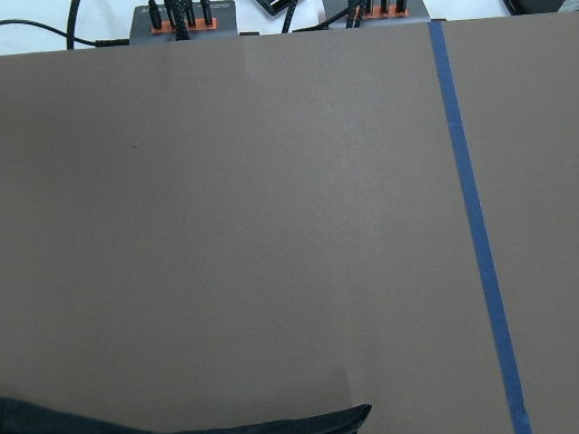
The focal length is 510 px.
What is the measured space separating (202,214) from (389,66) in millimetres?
169

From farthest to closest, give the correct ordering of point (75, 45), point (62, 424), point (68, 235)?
point (75, 45) > point (68, 235) > point (62, 424)

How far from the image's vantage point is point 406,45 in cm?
37.3

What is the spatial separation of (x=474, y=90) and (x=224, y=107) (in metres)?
0.18

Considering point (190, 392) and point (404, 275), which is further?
point (404, 275)

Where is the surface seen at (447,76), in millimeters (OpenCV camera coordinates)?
(112, -100, 364)

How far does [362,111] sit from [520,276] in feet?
0.49

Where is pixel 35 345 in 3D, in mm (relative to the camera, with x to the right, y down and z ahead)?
(-147, 74, 301)

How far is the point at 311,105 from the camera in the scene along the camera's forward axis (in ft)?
1.17

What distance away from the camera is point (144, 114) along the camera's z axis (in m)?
0.35

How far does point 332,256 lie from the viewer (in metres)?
0.32

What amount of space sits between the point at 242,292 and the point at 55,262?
0.12 metres

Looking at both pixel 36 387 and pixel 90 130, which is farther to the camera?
pixel 90 130

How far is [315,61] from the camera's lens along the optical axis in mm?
367

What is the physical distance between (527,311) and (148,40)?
0.37 metres

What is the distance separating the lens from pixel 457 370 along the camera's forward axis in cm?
29.7

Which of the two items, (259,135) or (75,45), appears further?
(75,45)

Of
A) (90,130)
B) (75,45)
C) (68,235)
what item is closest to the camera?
(68,235)

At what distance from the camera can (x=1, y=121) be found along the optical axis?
348mm

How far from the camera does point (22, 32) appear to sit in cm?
49.9

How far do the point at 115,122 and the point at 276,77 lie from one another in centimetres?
11.3

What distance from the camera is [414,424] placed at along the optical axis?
28.6cm

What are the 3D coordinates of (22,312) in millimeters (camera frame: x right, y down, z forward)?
(-157, 56, 307)
